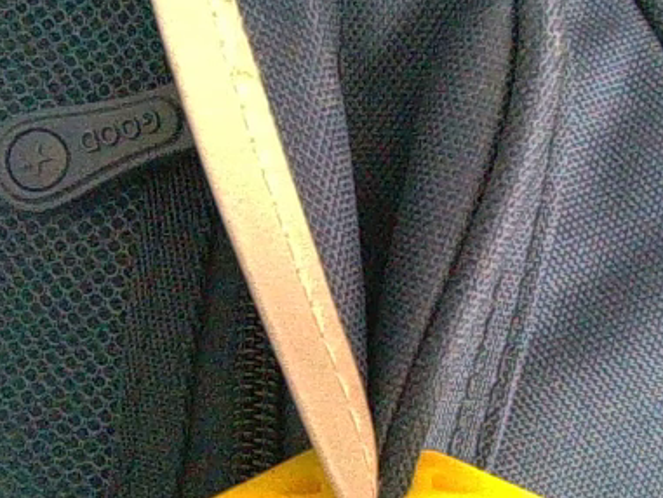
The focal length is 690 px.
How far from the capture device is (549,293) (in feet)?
0.322

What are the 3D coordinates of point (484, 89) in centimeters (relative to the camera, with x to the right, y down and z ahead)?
(2.1, -2.2, 9.2)

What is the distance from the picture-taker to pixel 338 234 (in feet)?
0.269

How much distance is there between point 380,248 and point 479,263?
1.4cm

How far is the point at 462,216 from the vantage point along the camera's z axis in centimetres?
8.7

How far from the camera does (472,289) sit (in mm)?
84

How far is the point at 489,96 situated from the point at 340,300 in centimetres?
3.6

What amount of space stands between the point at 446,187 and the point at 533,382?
0.030 meters

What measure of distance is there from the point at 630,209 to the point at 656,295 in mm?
14

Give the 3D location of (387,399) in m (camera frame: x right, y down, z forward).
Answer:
(0.007, 0.018, 0.081)

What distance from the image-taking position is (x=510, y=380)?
9.2cm

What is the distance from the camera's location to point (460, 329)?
0.082m

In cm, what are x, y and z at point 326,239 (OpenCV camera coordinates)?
(-0.1, -0.1, 8.1)

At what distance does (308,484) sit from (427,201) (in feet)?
0.122

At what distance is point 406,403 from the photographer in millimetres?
80

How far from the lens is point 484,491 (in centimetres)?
7.8

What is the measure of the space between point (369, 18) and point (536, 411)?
2.37 inches

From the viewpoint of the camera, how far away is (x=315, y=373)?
2.88 inches
